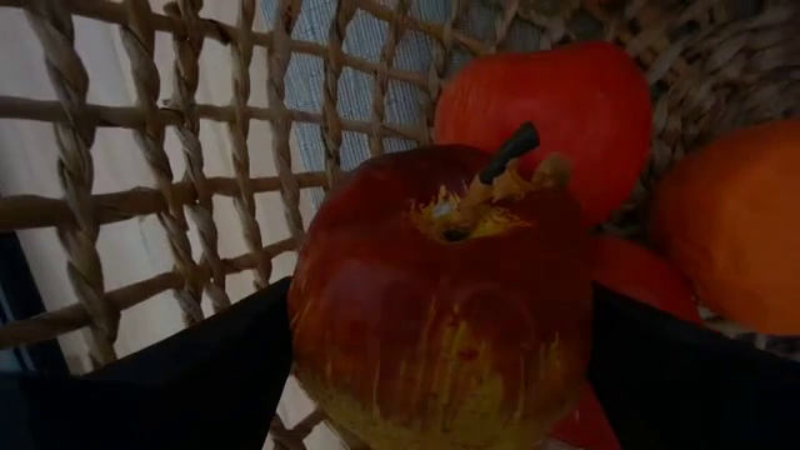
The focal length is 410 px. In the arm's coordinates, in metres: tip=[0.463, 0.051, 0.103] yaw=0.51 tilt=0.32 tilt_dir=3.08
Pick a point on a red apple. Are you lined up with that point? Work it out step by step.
Red apple: pixel (443, 318)
Going straight down, the gripper lands at: (440, 299)
Gap right in the image ~ 0.005 m
Gap up in the image ~ 0.006 m, after correcting for the viewing angle (in raw pixels, the point is below the landing spot)
Image right, in the arm's axes = (cos(yaw), sin(yaw)) = (cos(0.51), sin(0.51)) = (0.873, 0.488)
Image up, in the arm's axes = (-sin(yaw), cos(yaw)) = (-0.488, 0.873)
Move = gap right * image right + gap up * image up = 0.005 * (0.873, 0.488) + 0.006 * (-0.488, 0.873) = (0.001, 0.008) m
Goal = tip + move = (0.463, 0.051) + (0.001, 0.008) = (0.464, 0.059) m
Distance to move = sqrt(0.001**2 + 0.008**2) = 0.008 m
Lined up (within 0.02 m)? 0.008 < 0.02, so yes
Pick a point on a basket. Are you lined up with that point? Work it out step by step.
Basket: pixel (715, 48)
Going straight down, the gripper lands at: (440, 299)
Gap right in the image ~ 0.093 m
Gap up in the image ~ 0.081 m
Image right, in the arm's axes = (cos(yaw), sin(yaw)) = (cos(0.51), sin(0.51)) = (0.873, 0.488)
Image up, in the arm's axes = (-sin(yaw), cos(yaw)) = (-0.488, 0.873)
Move = gap right * image right + gap up * image up = 0.093 * (0.873, 0.488) + 0.081 * (-0.488, 0.873) = (0.042, 0.116) m
Goal = tip + move = (0.463, 0.051) + (0.042, 0.116) = (0.505, 0.167) m
Distance to move = sqrt(0.042**2 + 0.116**2) = 0.123 m
Lined up (within 0.02 m)? 0.123 >= 0.02, so no
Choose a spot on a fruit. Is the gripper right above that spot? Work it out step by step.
Fruit: pixel (570, 88)
Going straight down, the gripper lands at: (440, 299)
Gap right in the image ~ 0.033 m
Gap up in the image ~ 0.059 m
Image right, in the arm's axes = (cos(yaw), sin(yaw)) = (cos(0.51), sin(0.51)) = (0.873, 0.488)
Image up, in the arm's axes = (-sin(yaw), cos(yaw)) = (-0.488, 0.873)
Move = gap right * image right + gap up * image up = 0.033 * (0.873, 0.488) + 0.059 * (-0.488, 0.873) = (0.000, 0.068) m
Goal = tip + move = (0.463, 0.051) + (0.000, 0.068) = (0.463, 0.119) m
Distance to move = sqrt(0.000**2 + 0.068**2) = 0.068 m
Lined up (within 0.02 m)? 0.068 >= 0.02, so no
